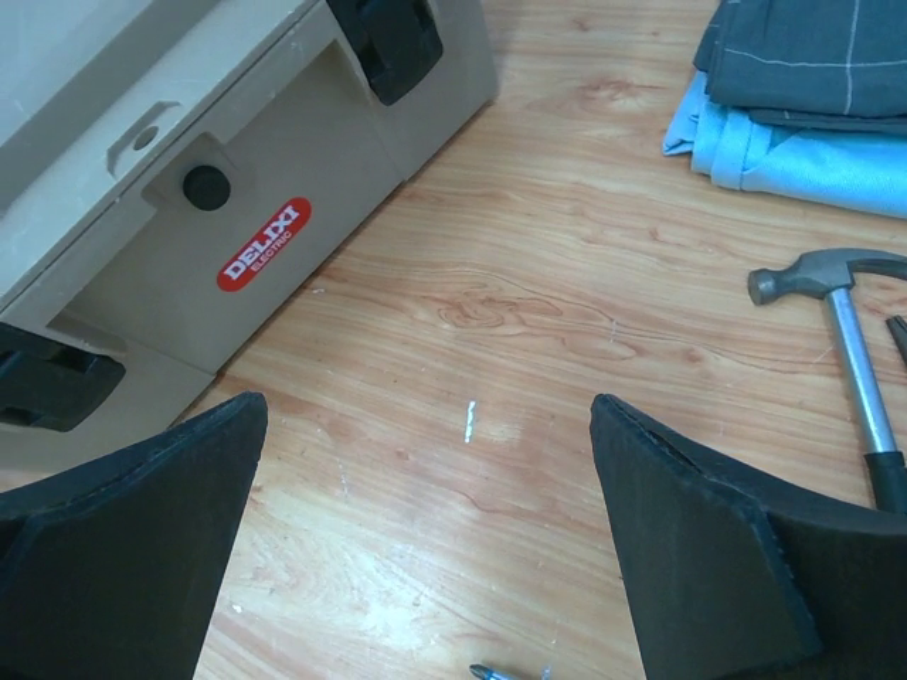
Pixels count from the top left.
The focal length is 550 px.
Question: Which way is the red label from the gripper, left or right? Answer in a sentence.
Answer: In this image, the red label sits on the gripper's left.

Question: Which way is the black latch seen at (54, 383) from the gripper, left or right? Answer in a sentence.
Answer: In this image, the black latch seen at (54, 383) sits on the gripper's left.

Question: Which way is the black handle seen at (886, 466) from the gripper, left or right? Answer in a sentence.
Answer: In this image, the black handle seen at (886, 466) sits on the gripper's right.

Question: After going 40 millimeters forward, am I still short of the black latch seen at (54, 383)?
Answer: yes

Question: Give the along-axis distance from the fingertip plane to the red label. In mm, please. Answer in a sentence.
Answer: Only counting the approach direction, the red label is forward of the fingertip plane by 206 millimeters.

